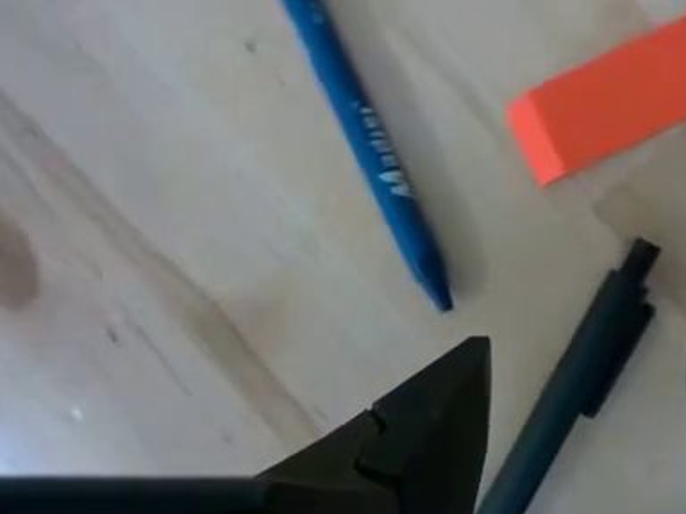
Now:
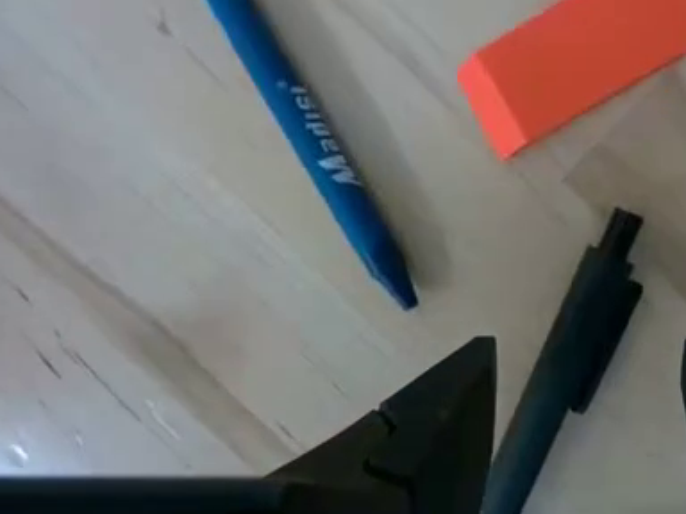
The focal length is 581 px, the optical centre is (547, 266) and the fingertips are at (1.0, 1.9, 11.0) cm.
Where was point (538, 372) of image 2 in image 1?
[556, 380]
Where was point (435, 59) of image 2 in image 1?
[489, 93]
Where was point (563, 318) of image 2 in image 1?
[583, 331]
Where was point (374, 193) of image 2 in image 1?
[424, 206]
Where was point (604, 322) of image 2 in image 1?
[618, 337]
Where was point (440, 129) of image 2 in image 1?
[488, 156]
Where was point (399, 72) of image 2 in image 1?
[456, 103]
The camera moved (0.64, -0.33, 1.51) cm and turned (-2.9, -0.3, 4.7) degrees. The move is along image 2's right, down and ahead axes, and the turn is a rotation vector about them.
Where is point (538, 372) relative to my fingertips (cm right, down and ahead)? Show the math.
In image 1: (556, 380)
Lens distortion: small
Without the rotation = (556, 380) rotated by (2.9, 0.3, -4.7) degrees = (567, 349)
Disparity in x = 567 − 538 = 29 px
Pixels from centre = 567 − 547 = 20 px
Depth = (focal length × move right − pixels from centre × move ahead) / disparity = (581 × 0.64 − 20 × 1.51) / 29 = (371.84 − 30.2) / 29 = 341.64 / 29 = 11.8 cm
Right of the camera = (x − centre x) × depth / focal length = (538 − 547) × 11.8 / 581 = -0.2 cm
Down from the camera = (y − centre y) × depth / focal length = (372 − 266) × 11.8 / 581 = 2.2 cm
Offset = (right, down, depth) − fingertips = (-0.2, 2.2, 11.8) − (1.0, 1.9, 11.0) = (-1.2, 0.3, 0.8) cm
Between the fingers? maybe
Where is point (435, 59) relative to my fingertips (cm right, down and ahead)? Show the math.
In image 1: (489, 93)
Lens distortion: small
Without the rotation = (489, 93) rotated by (2.9, 0.3, -4.7) degrees = (476, 66)
Disparity in x = 476 − 435 = 41 px
Pixels from centre = 476 − 547 = -71 px
Depth = (focal length × move right − pixels from centre × move ahead) / disparity = (581 × 0.64 − (-71) × 1.51) / 41 = (371.84 − (-107.21)) / 41 = 479.05 / 41 = 11.7 cm
Right of the camera = (x − centre x) × depth / focal length = (435 − 547) × 11.7 / 581 = -2.3 cm
Down from the camera = (y − centre y) × depth / focal length = (59 − 266) × 11.7 / 581 = -4.2 cm
Offset = (right, down, depth) − fingertips = (-2.3, -4.2, 11.7) − (1.0, 1.9, 11.0) = (-3.3, -6.1, 0.7) cm
Between the fingers? no
